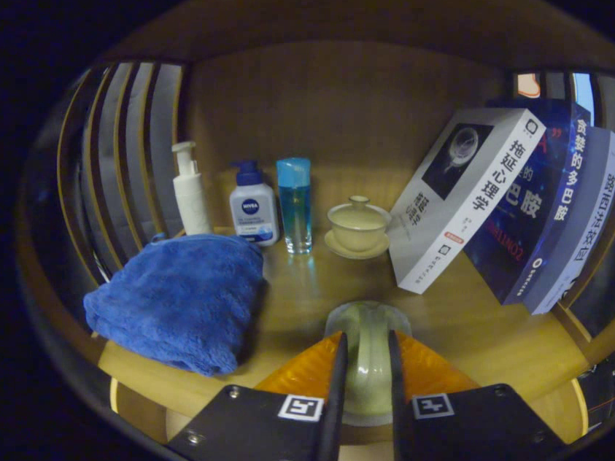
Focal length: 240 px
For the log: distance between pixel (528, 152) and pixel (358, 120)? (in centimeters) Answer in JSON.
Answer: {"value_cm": 23.2}
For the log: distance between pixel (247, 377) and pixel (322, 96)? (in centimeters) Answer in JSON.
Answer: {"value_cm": 38.4}
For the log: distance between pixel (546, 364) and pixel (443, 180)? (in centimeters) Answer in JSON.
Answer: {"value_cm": 25.8}
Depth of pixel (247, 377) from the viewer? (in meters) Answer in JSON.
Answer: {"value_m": 0.156}
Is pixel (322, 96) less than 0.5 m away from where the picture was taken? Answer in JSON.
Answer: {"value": true}
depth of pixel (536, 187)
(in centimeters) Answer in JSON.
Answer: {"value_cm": 14.7}
